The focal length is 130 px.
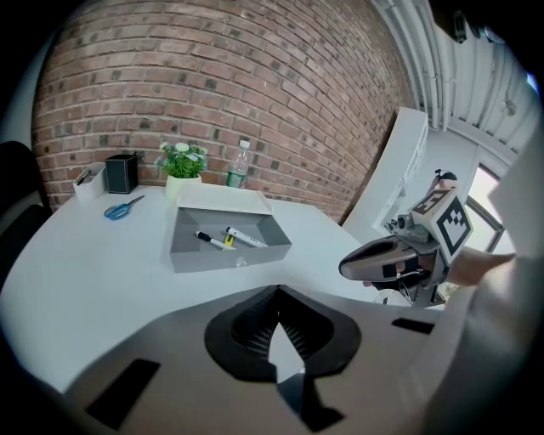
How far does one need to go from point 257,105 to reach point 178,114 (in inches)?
11.82

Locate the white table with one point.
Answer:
[86, 273]

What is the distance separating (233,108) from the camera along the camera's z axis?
38.1 centimetres

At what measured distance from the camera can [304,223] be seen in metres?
0.563

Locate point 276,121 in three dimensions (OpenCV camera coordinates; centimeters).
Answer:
(1.2, -42.8, 47.8)

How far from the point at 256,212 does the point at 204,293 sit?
0.222m

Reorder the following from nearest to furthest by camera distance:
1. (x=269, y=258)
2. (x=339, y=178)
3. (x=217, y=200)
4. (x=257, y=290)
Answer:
(x=257, y=290)
(x=269, y=258)
(x=217, y=200)
(x=339, y=178)

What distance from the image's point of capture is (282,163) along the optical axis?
61.6 cm

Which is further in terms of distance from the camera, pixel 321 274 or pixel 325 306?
pixel 321 274

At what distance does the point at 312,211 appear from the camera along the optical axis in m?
0.740

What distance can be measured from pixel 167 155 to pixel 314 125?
0.660 meters

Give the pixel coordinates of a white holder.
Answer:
(87, 183)

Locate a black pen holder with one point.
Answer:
[121, 172]

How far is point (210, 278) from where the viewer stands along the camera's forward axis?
0.210 meters

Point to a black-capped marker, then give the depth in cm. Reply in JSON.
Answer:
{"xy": [207, 238], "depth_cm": 26.6}

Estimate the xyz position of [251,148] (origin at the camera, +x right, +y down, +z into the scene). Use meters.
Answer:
(-0.097, -0.307, 0.506)

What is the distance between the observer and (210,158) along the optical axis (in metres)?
0.455

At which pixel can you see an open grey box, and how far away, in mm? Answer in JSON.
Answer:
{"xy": [229, 258], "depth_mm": 222}

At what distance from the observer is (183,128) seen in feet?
1.130

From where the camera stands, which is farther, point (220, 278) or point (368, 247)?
point (220, 278)

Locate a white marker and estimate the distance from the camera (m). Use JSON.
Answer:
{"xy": [247, 238], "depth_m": 0.299}

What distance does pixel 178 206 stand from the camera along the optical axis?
24.1 centimetres

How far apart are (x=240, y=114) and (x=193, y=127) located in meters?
0.182
